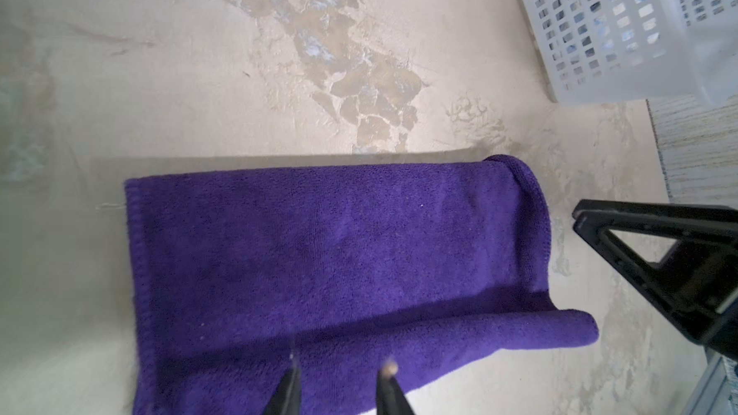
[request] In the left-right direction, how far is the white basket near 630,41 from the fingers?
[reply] right: 24.1 cm
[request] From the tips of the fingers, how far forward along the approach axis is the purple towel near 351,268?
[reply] 7.6 cm
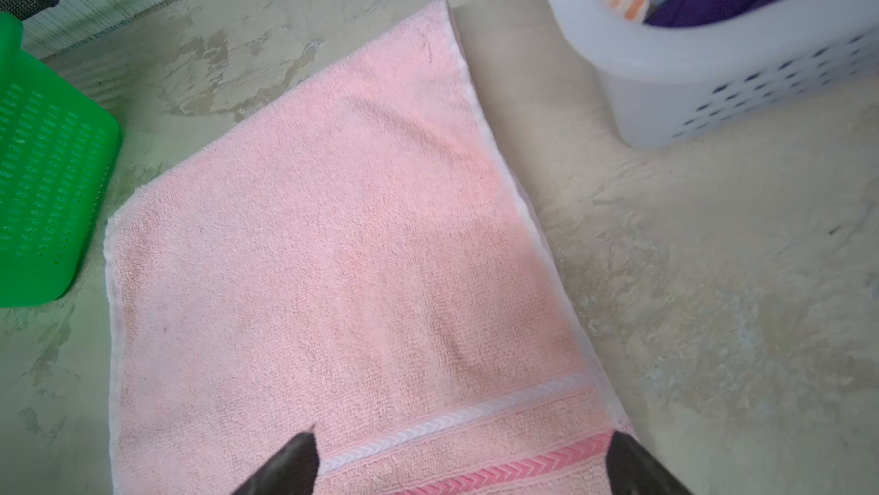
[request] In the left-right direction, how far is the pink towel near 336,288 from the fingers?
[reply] left: 8.4 cm
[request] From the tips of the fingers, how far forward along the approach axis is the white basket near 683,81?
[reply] 3.8 cm
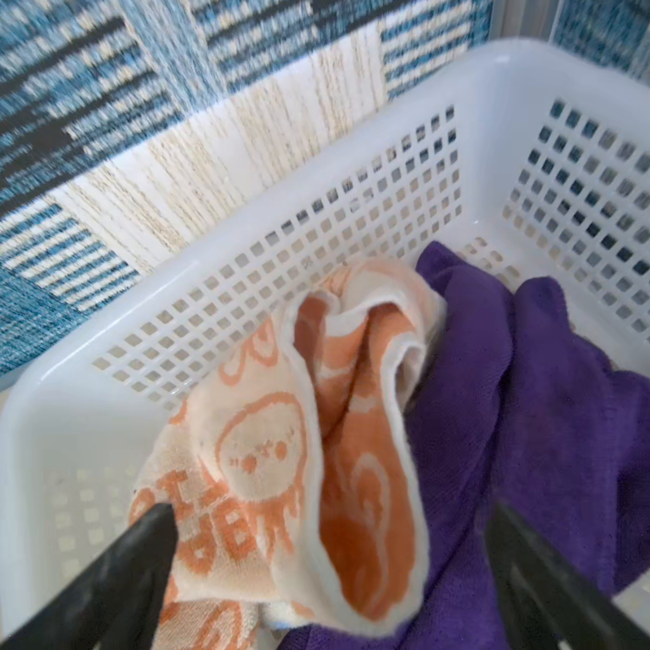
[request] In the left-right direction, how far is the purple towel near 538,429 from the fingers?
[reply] right: 8.7 cm
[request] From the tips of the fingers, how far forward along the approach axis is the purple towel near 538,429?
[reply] 5.3 cm
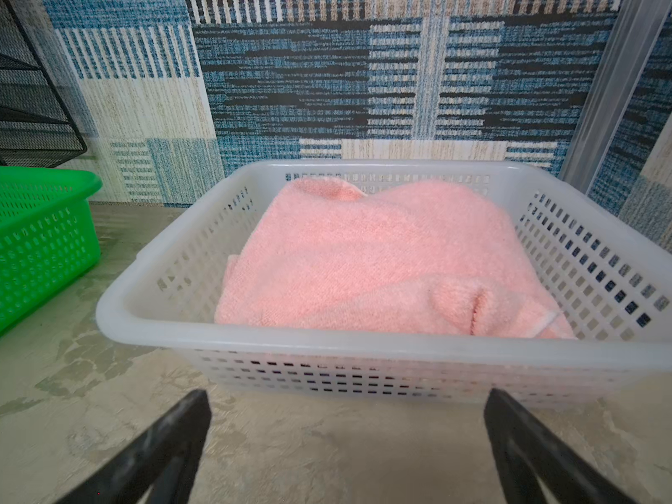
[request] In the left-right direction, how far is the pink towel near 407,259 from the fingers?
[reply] right: 4.2 cm
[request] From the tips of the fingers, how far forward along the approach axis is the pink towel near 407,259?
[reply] 10.4 cm
